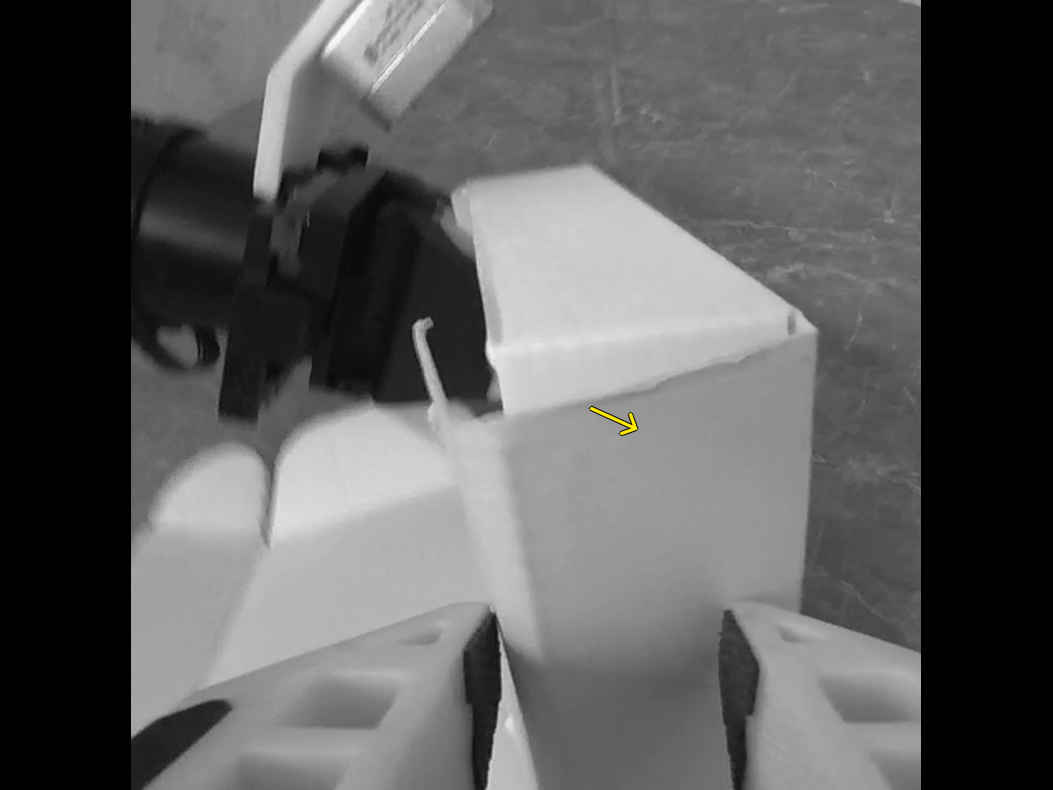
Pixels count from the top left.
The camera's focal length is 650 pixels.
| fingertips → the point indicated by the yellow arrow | 3.6 cm |
